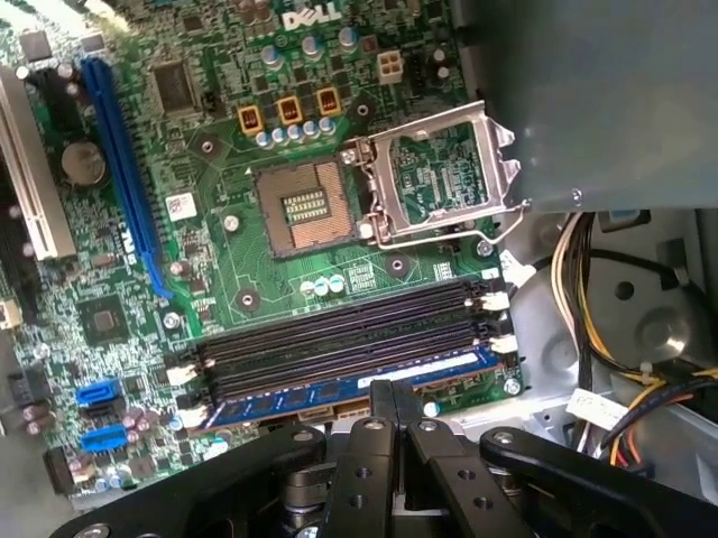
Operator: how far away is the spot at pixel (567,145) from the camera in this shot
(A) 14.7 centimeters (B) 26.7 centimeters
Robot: A
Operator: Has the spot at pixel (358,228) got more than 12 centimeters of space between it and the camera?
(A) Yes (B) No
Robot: A
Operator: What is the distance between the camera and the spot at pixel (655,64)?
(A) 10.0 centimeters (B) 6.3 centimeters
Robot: A
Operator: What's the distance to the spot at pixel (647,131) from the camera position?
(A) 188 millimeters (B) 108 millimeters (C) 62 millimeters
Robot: B
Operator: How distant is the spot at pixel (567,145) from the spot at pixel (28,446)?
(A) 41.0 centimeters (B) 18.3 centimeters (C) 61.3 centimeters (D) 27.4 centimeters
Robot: D
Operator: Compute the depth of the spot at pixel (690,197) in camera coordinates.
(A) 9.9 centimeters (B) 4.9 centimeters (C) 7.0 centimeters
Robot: A
